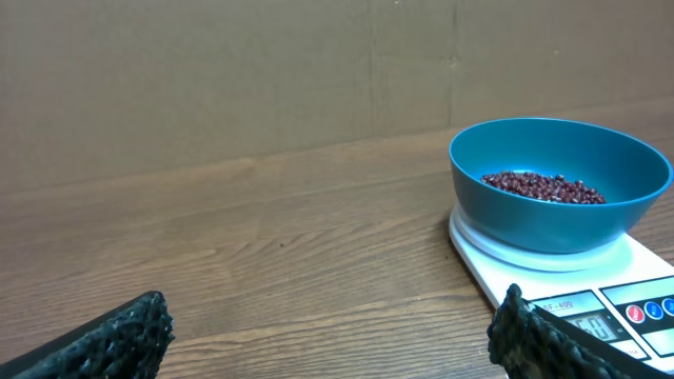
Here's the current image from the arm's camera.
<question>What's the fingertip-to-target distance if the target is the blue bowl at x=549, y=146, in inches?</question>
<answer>14.1 inches</answer>
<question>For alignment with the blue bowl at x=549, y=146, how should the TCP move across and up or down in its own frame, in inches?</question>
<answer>8.8 inches to the right, then 1.8 inches down</answer>
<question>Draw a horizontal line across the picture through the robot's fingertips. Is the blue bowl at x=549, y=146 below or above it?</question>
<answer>above</answer>
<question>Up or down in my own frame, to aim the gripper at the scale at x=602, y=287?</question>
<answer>down</answer>
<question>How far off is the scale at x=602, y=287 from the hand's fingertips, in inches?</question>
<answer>10.9 inches</answer>
